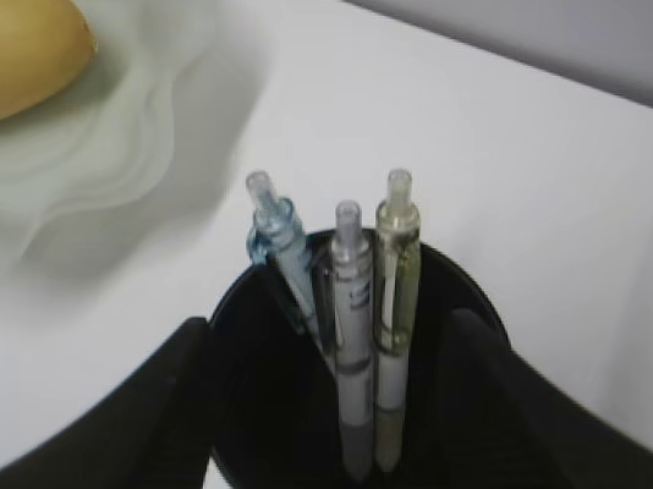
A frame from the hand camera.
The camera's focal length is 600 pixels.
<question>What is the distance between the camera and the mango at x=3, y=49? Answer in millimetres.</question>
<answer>249 mm</answer>
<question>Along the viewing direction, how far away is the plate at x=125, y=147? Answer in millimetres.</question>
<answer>277 mm</answer>
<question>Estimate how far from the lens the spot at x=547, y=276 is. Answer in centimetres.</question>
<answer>25 cm</answer>
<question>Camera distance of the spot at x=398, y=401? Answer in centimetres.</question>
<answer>19 cm</answer>
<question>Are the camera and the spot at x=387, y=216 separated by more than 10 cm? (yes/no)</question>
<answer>yes</answer>
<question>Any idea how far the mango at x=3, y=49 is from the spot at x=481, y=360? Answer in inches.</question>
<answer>9 in</answer>
